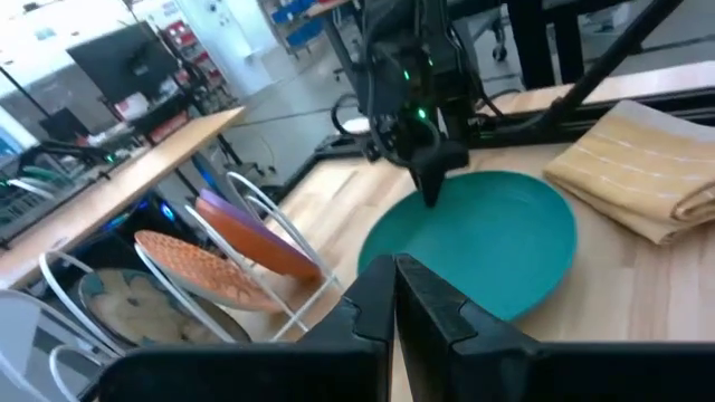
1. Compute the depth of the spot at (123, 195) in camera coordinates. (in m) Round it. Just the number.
1.74
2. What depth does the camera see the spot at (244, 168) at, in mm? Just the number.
3394
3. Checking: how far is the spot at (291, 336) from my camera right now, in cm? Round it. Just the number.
47
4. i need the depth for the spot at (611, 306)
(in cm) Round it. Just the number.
32
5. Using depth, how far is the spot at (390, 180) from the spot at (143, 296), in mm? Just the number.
423
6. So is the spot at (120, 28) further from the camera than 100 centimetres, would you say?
Yep.
